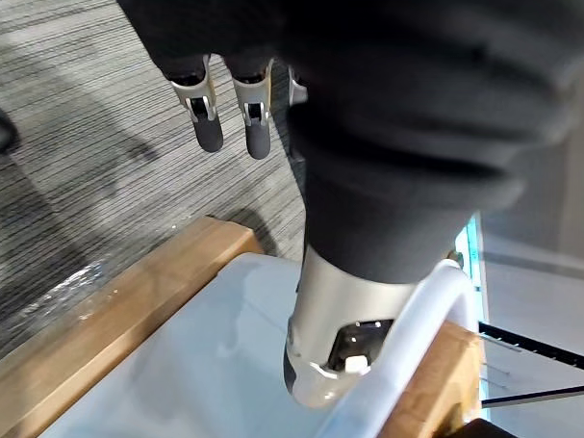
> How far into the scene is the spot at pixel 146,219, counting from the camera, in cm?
51.5 centimetres
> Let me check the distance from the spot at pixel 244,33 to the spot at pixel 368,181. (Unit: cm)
4.2 centimetres
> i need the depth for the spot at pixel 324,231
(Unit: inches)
2.8 inches
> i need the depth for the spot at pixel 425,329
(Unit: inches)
9.3 inches
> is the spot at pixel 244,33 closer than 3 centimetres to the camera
no
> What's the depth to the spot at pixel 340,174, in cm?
5.9 centimetres
